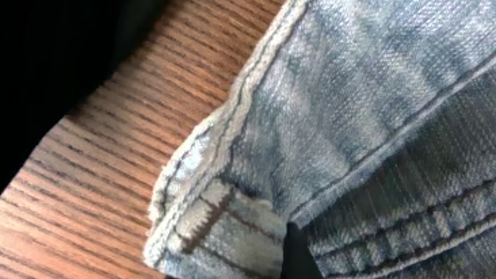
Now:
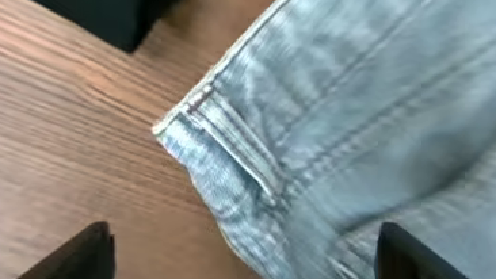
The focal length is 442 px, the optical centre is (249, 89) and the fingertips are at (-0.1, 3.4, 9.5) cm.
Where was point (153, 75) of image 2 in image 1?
[55, 208]
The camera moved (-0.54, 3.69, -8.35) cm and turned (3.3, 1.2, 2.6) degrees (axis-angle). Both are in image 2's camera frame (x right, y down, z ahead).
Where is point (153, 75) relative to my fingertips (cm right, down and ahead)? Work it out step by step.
In image 1: (55, 208)
Lens distortion: small
Corrected for the turn = (55, 208) rotated by (-3.3, -1.2, -2.6) degrees = (47, 246)
Shift in y = 246 - 75 = 171 px
Pixels from centre = 246 - 89 = 157 px
Depth = (focal length * move down - pixels from centre * move ahead) / shift = (442 * 3.69 - 157 * (-8.35)) / 171 = (1630.98 - (-1310.95)) / 171 = 2941.93 / 171 = 17.2 cm
Right of the camera = (x - centre x) * depth / focal length = (153 - 249) * 17.2 / 442 = -3.7 cm
Down from the camera = (y - centre y) * depth / focal length = (75 - 89) * 17.2 / 442 = -0.5 cm
Offset = (right, down, depth) - fingertips = (-3.7, -0.5, 17.2) - (-0.1, 3.4, 9.5) = (-3.6, -3.9, 7.7) cm
Between the fingers? no
